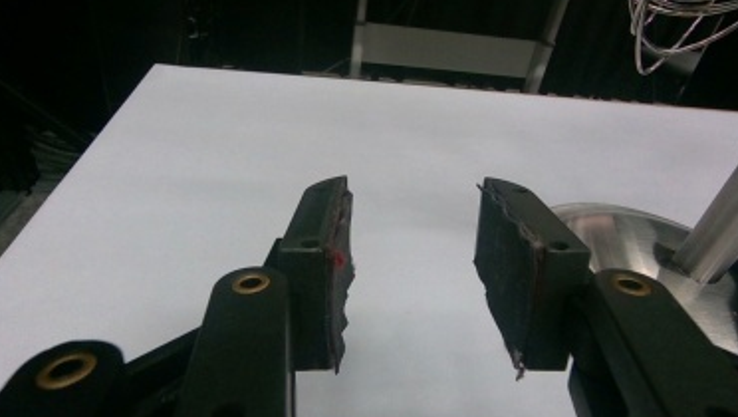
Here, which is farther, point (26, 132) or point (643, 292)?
point (26, 132)

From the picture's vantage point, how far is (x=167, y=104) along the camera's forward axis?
0.301 m

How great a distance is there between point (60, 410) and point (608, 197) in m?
0.293

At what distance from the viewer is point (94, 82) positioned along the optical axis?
3.630 ft

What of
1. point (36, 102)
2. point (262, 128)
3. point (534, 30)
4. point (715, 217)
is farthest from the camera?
point (534, 30)

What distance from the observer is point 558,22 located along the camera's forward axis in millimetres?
1593

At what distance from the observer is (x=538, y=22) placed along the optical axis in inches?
66.74

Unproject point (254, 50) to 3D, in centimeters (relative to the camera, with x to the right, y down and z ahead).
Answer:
(-44.9, -62.2, 169.3)

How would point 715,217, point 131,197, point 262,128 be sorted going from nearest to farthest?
point 715,217
point 131,197
point 262,128

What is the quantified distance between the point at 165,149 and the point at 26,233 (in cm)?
8.6

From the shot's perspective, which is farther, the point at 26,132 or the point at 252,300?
the point at 26,132

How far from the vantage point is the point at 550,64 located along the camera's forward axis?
1.828m

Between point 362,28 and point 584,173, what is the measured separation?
4.511ft

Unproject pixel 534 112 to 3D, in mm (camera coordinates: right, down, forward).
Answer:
(147, -86, 379)

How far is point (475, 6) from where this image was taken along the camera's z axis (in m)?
1.653

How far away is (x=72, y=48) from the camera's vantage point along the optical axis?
3.443 ft

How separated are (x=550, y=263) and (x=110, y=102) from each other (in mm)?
1324

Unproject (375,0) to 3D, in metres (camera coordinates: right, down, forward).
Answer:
(0.027, -0.789, 1.622)

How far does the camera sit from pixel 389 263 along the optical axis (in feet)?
0.652

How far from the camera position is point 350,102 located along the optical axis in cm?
34.3

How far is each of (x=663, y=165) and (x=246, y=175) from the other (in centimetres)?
30.5

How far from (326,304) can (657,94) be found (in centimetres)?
204.8
